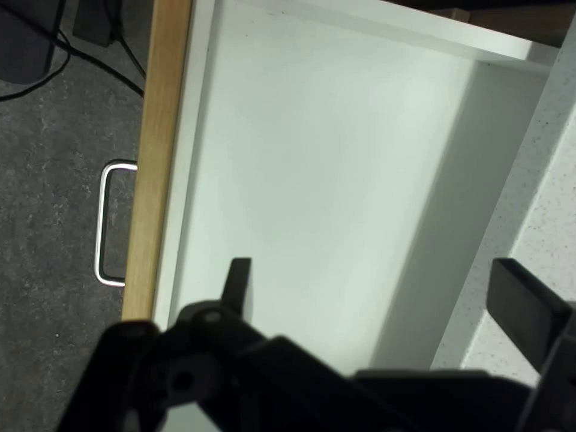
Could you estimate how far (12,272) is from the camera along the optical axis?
1060mm

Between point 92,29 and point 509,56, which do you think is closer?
point 509,56

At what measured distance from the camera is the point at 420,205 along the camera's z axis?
410 millimetres

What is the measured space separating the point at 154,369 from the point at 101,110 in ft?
3.158

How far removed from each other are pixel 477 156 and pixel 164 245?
258 millimetres

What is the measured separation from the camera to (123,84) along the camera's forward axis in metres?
0.941

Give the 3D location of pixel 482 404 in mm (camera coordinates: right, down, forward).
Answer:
(39, 37, 88)

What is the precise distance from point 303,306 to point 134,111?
71.6 centimetres

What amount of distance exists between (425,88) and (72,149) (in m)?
0.849

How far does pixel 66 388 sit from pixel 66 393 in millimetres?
18

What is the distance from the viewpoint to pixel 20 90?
2.960 feet

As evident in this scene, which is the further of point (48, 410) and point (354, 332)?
point (48, 410)

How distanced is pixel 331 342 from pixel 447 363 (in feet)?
0.442

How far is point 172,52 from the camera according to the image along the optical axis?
0.246 metres

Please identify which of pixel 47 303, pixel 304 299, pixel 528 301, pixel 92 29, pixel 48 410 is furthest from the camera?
pixel 48 410

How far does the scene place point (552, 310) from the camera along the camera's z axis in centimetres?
12.5

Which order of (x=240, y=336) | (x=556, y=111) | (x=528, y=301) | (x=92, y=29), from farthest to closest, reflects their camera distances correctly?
(x=92, y=29)
(x=556, y=111)
(x=528, y=301)
(x=240, y=336)

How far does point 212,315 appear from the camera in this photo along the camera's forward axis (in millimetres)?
115

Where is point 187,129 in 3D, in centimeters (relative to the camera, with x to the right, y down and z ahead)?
(-6.2, -5.4, 27.2)

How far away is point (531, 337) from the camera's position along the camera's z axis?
13.3 centimetres

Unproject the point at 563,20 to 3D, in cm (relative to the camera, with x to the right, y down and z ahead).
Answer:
(18.7, -13.3, 30.1)

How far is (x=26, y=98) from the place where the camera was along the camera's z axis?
917 mm

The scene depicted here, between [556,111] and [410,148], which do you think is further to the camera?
[410,148]
